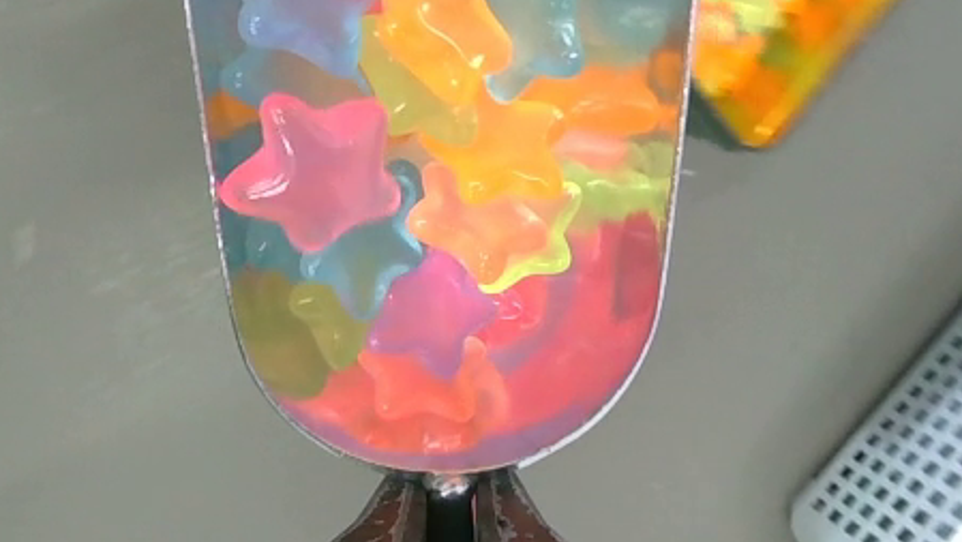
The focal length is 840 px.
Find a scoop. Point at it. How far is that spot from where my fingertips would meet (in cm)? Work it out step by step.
Where the fingertips would meet: pixel (456, 474), depth ≈ 14.9 cm
Scoop: pixel (442, 31), depth ≈ 10.0 cm
Ahead = object depth - fingertip depth = 10.0 - 14.9 = -4.9 cm
Right of the fingertips ≈ -0.1 cm
Down from the fingertips ≈ -6.0 cm
Straight-line distance = √(ahead² + right² + down²) = √((-4.9)² + (-0.1)² + (-6.0)²) = 7.7 cm
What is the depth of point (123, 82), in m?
0.256
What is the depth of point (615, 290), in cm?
11.6
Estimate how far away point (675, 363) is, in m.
0.378
